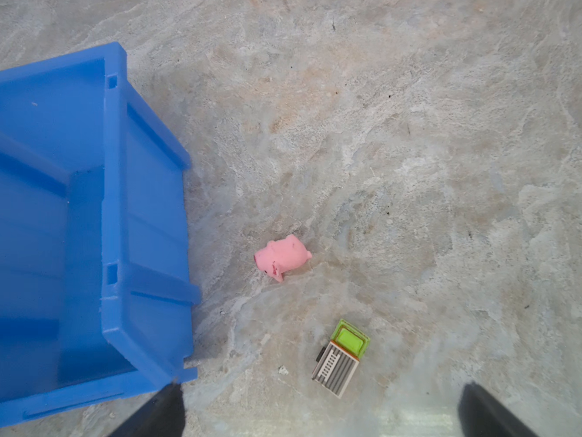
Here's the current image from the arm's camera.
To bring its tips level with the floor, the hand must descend 0.17 m.
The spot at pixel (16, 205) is 0.05 m above the floor.
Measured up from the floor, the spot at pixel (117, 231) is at 0.11 m.
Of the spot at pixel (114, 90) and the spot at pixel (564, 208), the spot at pixel (564, 208) is lower.
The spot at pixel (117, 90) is 0.11 m above the floor.
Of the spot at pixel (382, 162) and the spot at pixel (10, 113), the spot at pixel (382, 162) is lower.
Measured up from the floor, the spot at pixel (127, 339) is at 0.10 m.
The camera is 0.27 m above the floor.
